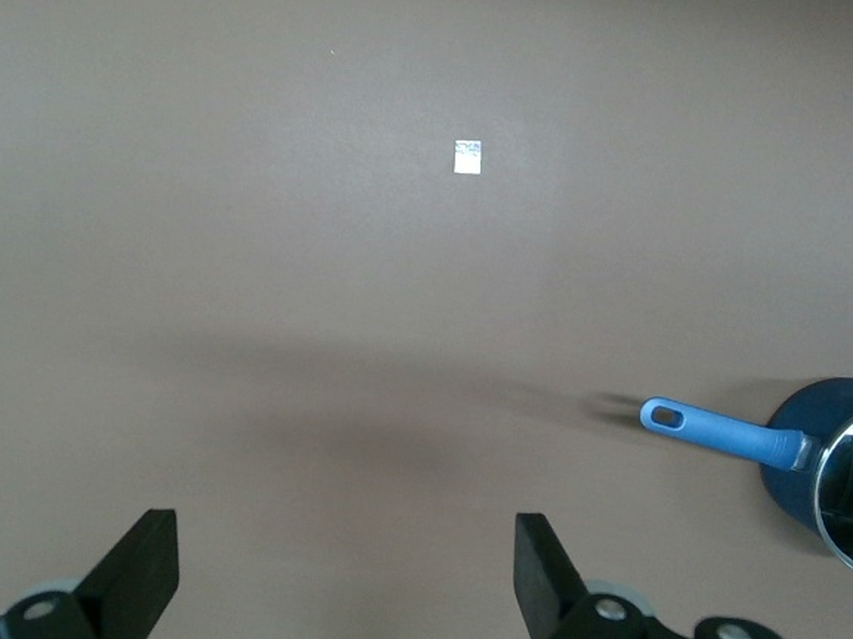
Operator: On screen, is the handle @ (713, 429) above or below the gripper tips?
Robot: above
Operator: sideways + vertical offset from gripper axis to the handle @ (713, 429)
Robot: 11 in right and 3 in down
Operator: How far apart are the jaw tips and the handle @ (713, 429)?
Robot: 17 in
